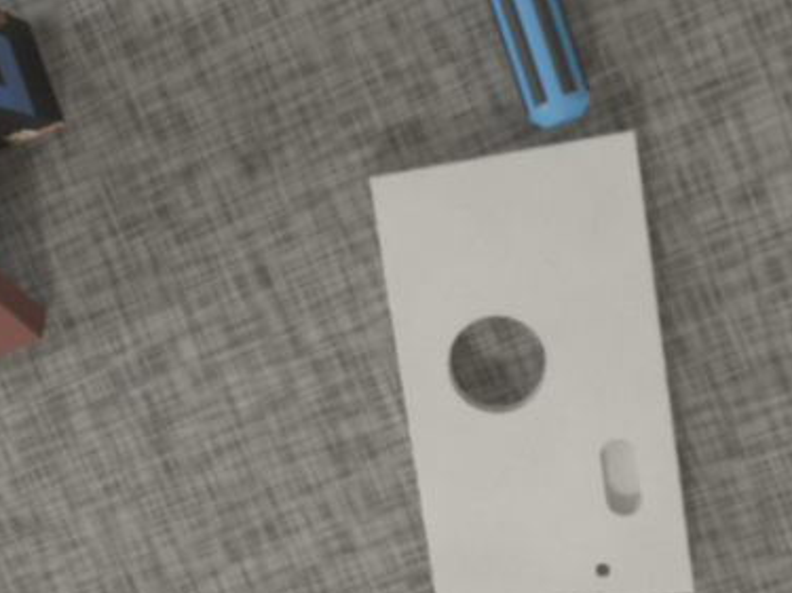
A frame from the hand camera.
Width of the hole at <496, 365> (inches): 1.1
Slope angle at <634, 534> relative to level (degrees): 0
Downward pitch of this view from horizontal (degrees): 81
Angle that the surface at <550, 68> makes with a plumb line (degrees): 82
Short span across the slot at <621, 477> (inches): 0.4
